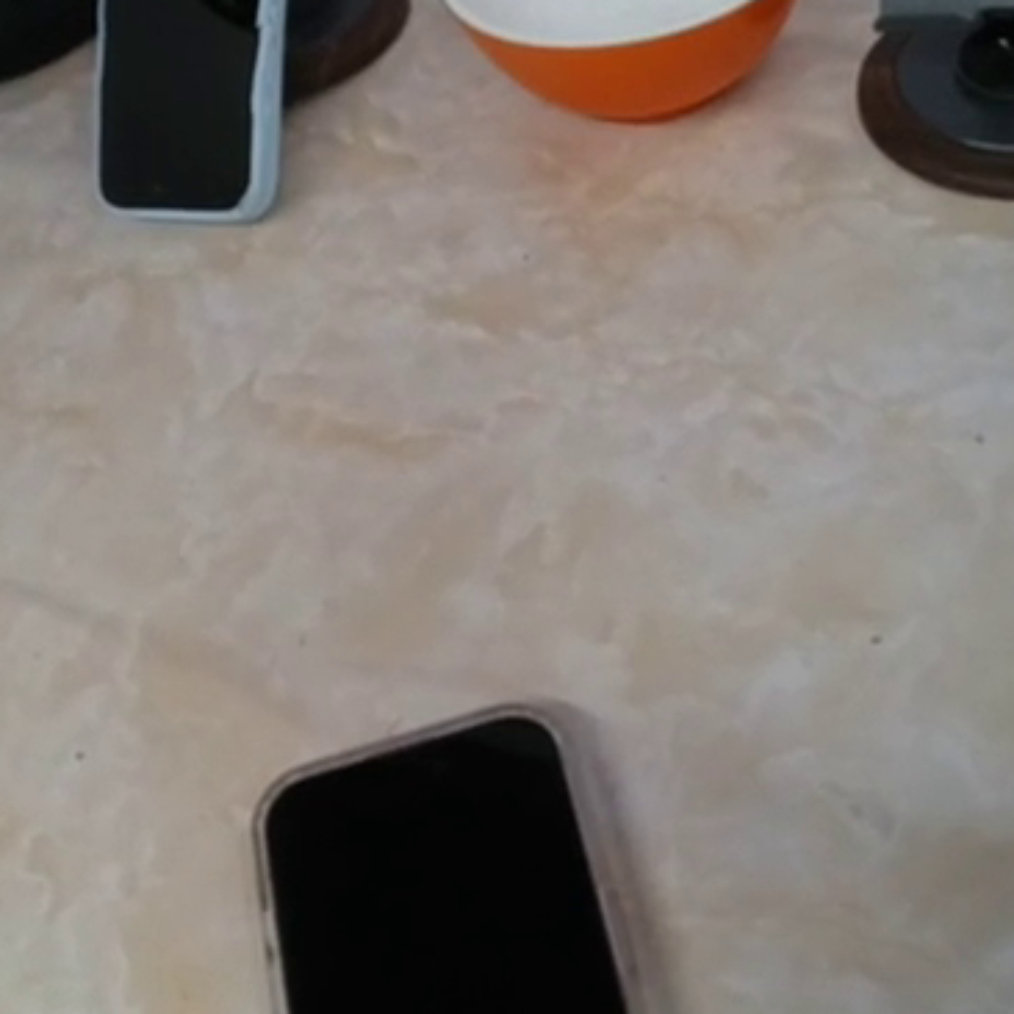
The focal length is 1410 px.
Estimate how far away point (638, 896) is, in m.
0.290
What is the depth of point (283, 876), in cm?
30.7
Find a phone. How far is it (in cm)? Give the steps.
Position in the image: (450, 959)
Edges: (275, 972), (614, 915)
Span in pixels = sqrt((614 - 275)**2 + (972 - 915)**2) = 344 px
Physical span ~ 7.4 cm
Distance = focal length * physical span / span in pixels = 1410 * 7.4 / 344 = 30.3 cm
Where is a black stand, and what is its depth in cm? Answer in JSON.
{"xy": [12, 9], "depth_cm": 57.7}
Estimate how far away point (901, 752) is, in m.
0.292
